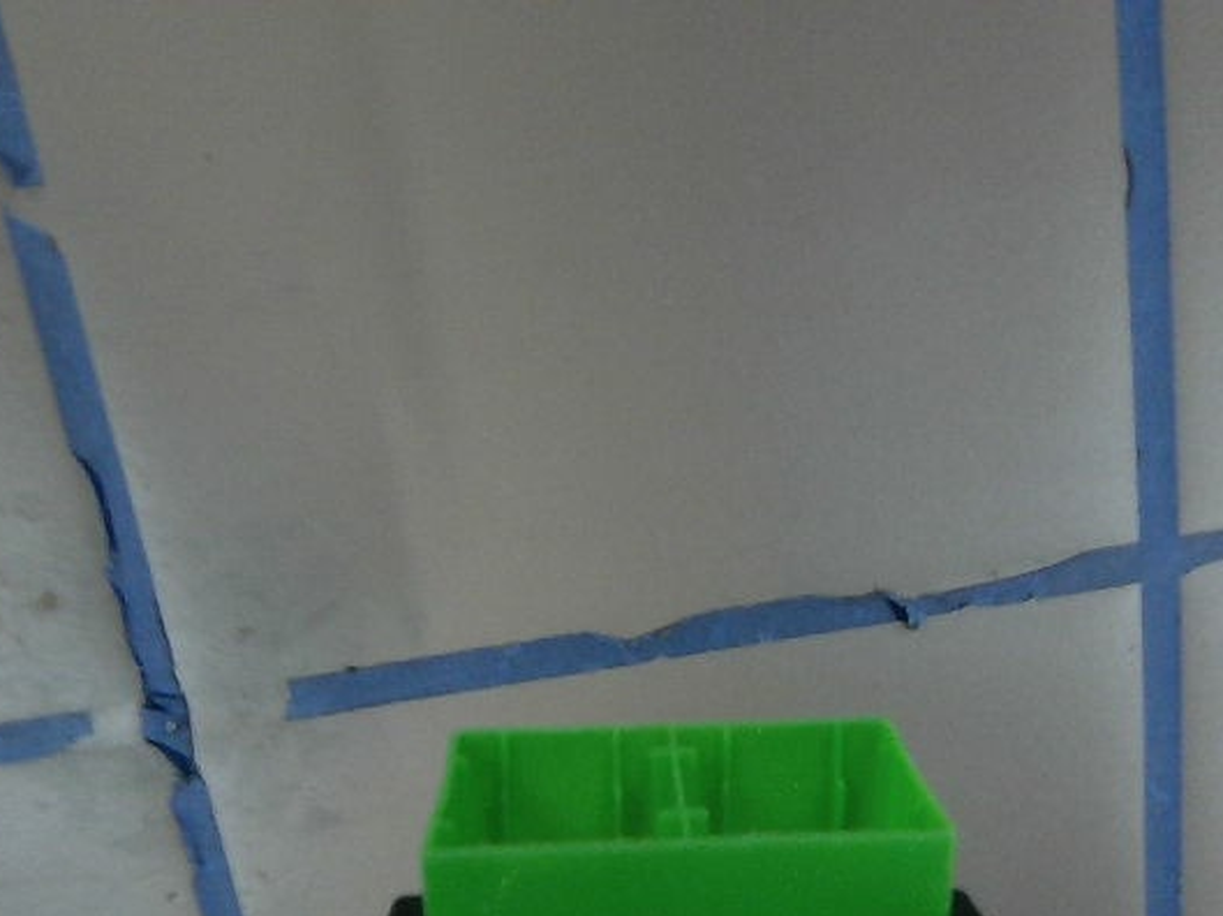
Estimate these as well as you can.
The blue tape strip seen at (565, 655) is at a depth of 25.5 cm.
